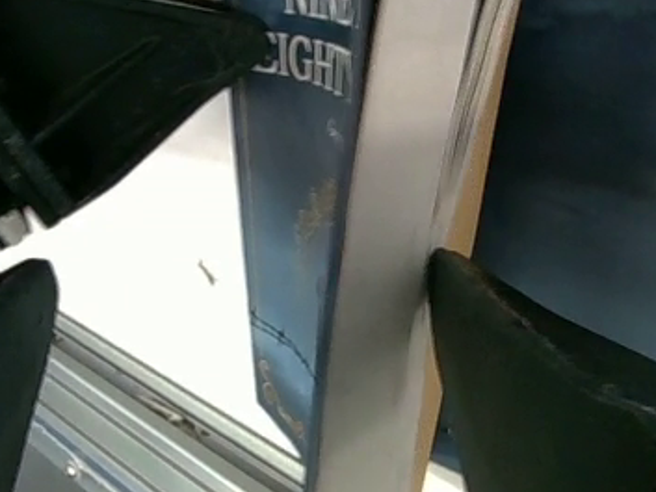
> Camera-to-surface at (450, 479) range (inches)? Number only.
10.4
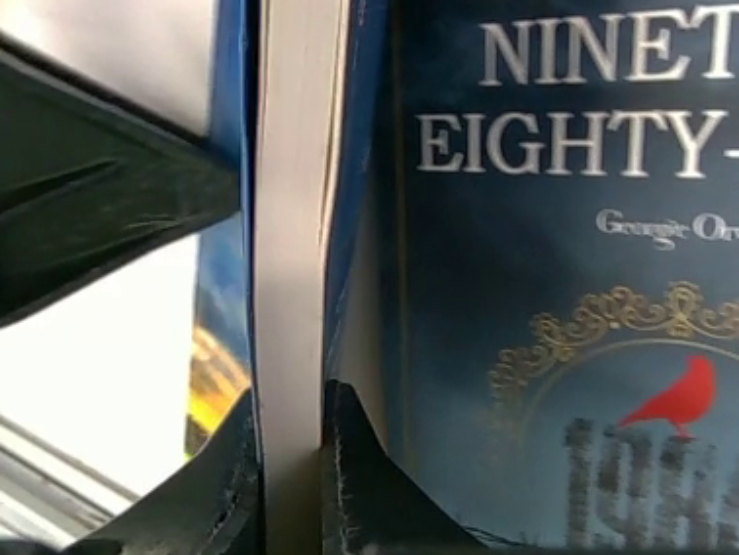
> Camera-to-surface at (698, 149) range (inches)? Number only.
6.0
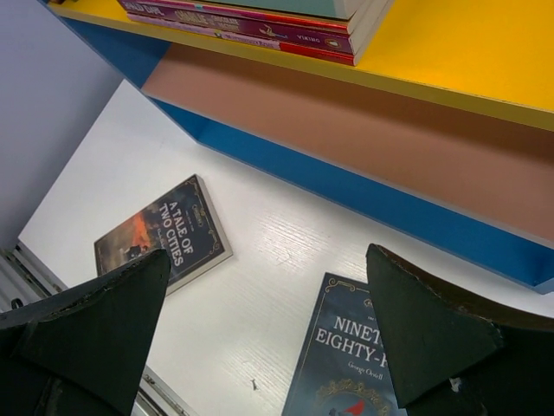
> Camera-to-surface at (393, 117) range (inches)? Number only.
11.7
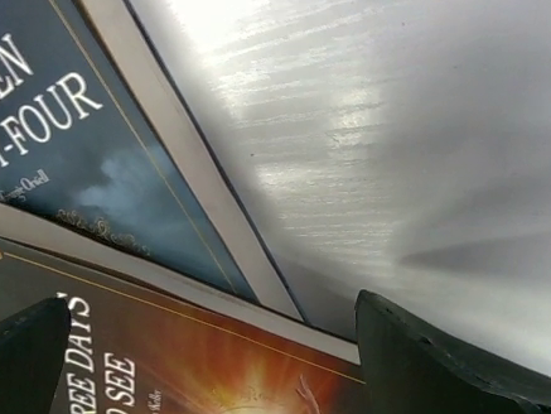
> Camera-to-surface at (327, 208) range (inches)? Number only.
6.1
